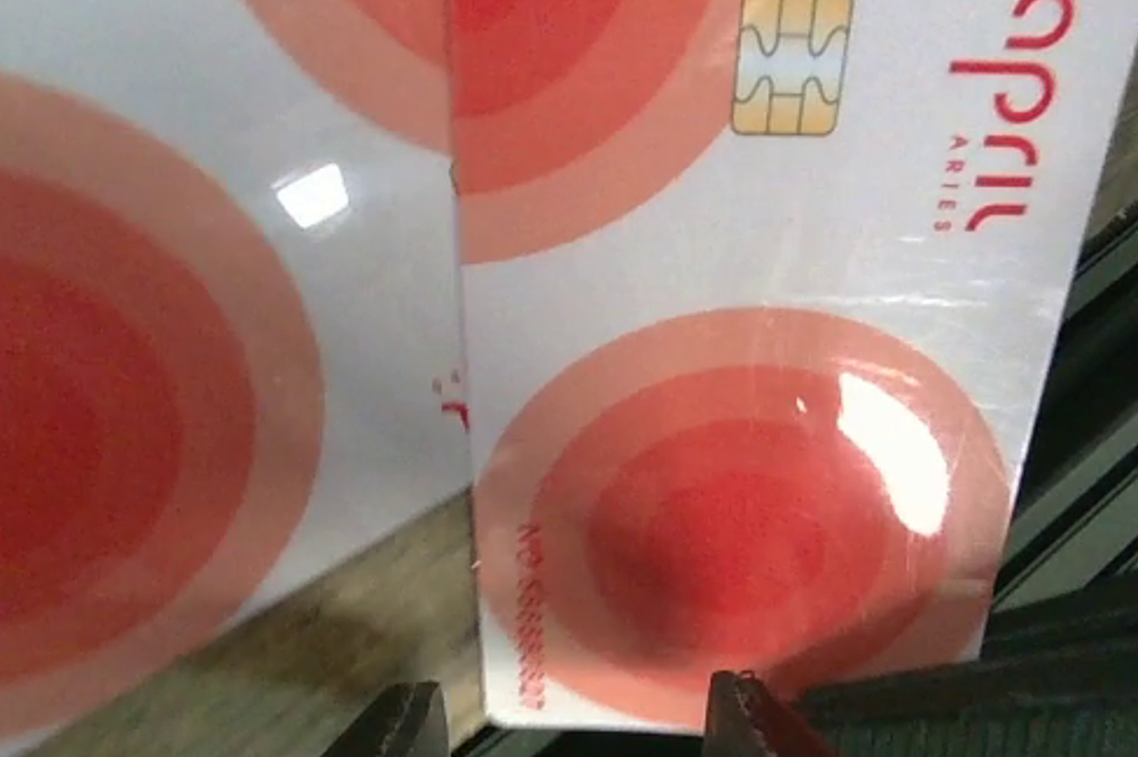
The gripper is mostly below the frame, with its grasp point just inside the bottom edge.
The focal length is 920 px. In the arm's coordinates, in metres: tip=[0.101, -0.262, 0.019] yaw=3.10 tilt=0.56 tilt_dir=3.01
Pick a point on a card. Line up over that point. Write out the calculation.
Card: at (779, 164)
Spot straight below the gripper: (530, 675)
Gap right in the image ≈ 0.021 m
Gap up in the image ≈ 0.057 m
Image right, in the arm's axes = (cos(yaw), sin(yaw)) = (cos(3.10), sin(3.10)) = (-0.999, 0.042)
Image up, in the arm's axes = (-sin(yaw), cos(yaw)) = (-0.042, -0.999)
Move = gap right × image right + gap up × image up = 0.021 × (-0.999, 0.042) + 0.057 × (-0.042, -0.999) = (-0.023, -0.056) m
Target = tip + move = (0.101, -0.262) + (-0.023, -0.056) = (0.078, -0.318) m
Length of the move = √((-0.023)² + (-0.056)²) = 0.061 m
Lined up to begin with (within 0.02 m)? 0.061 ≥ 0.02, so no
